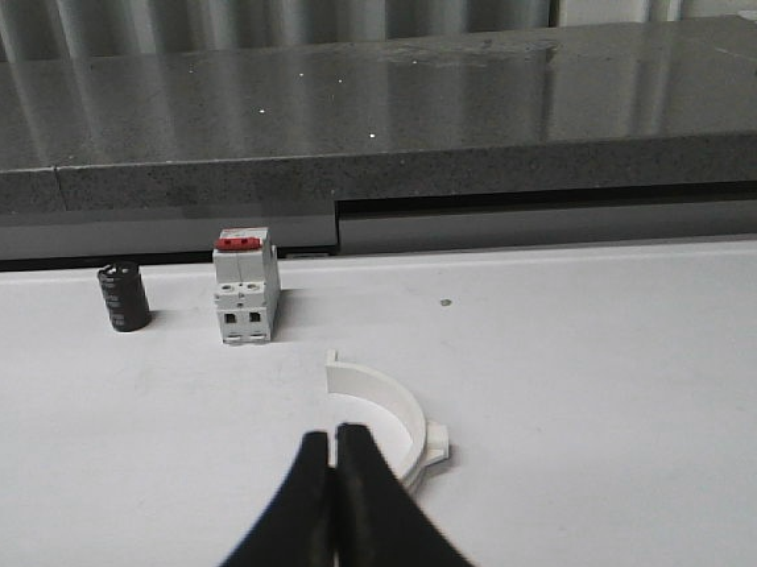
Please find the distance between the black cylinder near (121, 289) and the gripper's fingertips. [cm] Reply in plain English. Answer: 38.9 centimetres in a straight line.
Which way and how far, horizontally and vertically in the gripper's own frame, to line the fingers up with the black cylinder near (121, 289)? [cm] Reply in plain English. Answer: The gripper should go 15.7 centimetres left and 8.6 centimetres down.
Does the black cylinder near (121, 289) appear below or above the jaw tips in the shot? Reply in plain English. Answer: In the shot, the black cylinder near (121, 289) is above the jaw tips.
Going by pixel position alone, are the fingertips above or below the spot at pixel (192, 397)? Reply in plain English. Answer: In the image, the fingertips are below the spot at pixel (192, 397).
